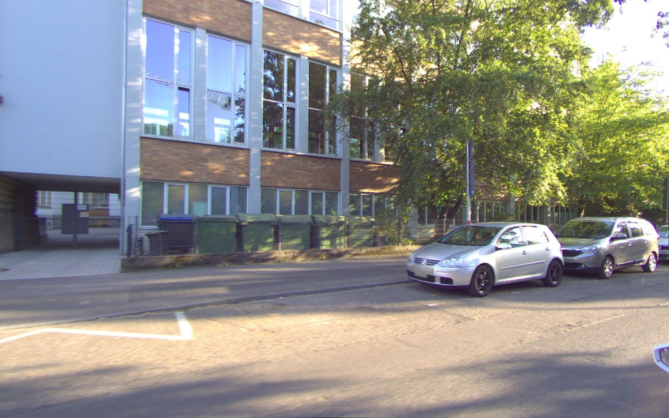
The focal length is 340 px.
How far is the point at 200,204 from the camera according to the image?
14066 mm

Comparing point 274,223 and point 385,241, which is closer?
point 274,223

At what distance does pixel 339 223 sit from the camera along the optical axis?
12470 millimetres

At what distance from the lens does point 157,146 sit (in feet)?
42.7

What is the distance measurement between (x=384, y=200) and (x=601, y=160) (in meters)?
16.2

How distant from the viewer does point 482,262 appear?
7103 mm

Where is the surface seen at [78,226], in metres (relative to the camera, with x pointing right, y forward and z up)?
(-11.09, 14.70, -0.63)

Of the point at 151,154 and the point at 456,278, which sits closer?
the point at 456,278

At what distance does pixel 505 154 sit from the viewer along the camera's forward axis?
1312 cm

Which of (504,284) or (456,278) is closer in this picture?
(456,278)

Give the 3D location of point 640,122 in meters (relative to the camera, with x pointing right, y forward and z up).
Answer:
(16.20, 18.34, 4.56)

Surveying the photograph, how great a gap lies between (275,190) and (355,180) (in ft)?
14.0

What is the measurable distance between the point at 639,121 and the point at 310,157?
18.2 metres

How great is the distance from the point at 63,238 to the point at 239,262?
51.9 ft

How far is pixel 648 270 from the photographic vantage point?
10.6 meters

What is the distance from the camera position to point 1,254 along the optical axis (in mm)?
11502

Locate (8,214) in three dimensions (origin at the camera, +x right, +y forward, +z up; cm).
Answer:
(-1296, 1355, -12)

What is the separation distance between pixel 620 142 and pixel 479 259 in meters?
19.5

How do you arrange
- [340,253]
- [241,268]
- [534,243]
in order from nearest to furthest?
[534,243] < [241,268] < [340,253]

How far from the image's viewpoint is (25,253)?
1187 cm

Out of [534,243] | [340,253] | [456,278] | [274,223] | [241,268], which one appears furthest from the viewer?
[340,253]

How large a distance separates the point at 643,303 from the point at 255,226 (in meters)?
9.55

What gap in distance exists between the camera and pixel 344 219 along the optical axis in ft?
41.2
